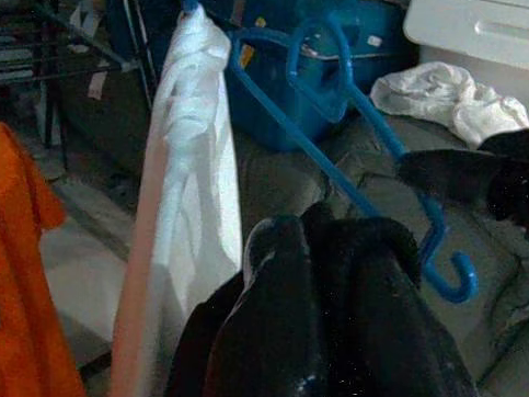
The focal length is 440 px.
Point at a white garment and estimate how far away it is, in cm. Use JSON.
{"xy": [435, 91], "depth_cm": 68.9}
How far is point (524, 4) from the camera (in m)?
0.67
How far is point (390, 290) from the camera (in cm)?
6.5
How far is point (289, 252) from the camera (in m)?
0.07
